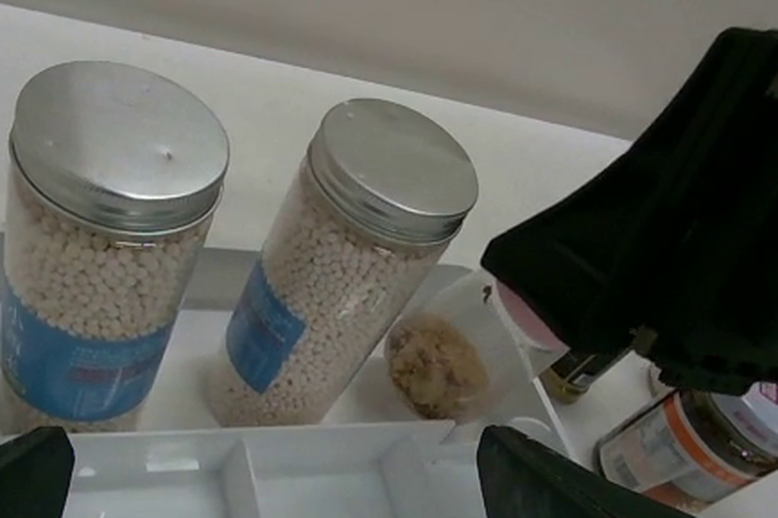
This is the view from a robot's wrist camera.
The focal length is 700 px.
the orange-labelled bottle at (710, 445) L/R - Right.
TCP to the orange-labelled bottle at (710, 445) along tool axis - 10.1 cm.
